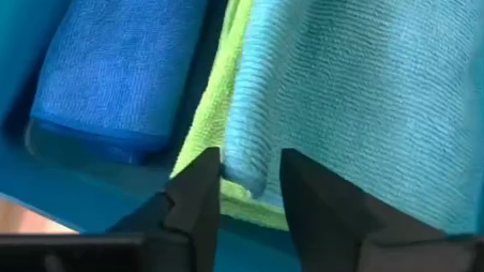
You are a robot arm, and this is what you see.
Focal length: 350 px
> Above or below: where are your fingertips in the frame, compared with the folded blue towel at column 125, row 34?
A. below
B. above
A
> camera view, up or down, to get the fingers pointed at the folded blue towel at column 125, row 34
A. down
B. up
B
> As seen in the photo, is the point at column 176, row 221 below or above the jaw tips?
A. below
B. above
A
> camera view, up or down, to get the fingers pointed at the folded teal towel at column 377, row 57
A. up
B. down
A
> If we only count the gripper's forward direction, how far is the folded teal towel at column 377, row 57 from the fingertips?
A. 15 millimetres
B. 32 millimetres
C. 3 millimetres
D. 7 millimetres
B
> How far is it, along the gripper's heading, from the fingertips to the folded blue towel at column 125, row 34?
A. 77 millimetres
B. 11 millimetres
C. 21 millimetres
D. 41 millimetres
A
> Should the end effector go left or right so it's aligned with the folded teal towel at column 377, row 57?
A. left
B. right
B
